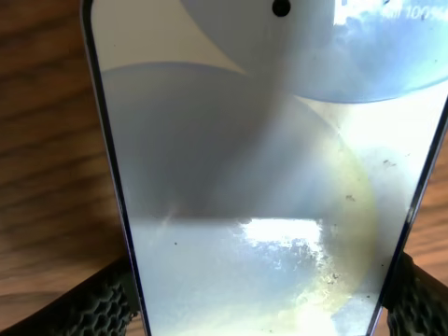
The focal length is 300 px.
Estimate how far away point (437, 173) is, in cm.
9.7
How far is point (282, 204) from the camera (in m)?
0.075
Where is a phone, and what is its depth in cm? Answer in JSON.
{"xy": [276, 101], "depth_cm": 6.3}
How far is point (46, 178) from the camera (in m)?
0.077
